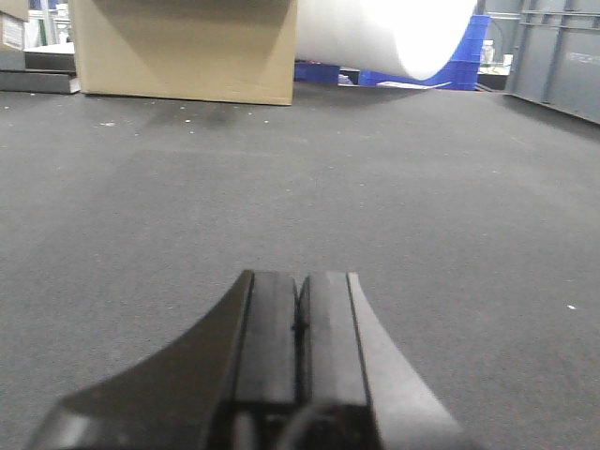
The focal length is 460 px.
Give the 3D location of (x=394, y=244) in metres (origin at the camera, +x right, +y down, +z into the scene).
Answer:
(0.100, 0.039, 0.441)

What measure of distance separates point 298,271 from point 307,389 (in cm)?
30.9

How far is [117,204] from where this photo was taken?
0.487m

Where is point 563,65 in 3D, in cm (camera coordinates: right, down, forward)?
(63.3, -31.8, 107.4)

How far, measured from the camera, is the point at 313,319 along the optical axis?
0.092 meters

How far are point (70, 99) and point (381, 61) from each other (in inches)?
27.08

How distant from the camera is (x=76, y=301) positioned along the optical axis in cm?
33.0

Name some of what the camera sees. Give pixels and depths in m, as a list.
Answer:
- large white roll (394,34): 1.027 m
- cardboard box (184,47): 0.938 m

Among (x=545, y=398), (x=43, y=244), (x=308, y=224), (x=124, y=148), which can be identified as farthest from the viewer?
(x=124, y=148)

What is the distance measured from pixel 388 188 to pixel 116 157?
36.3cm

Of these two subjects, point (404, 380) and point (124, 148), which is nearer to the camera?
point (404, 380)

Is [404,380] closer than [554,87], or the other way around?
[404,380]

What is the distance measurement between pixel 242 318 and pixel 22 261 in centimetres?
35.0

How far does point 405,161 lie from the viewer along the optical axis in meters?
0.691

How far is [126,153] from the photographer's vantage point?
64.8 cm

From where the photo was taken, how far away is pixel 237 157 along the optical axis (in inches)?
26.17

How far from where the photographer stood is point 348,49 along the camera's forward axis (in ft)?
3.697

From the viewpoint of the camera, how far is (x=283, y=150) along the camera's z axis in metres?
0.709
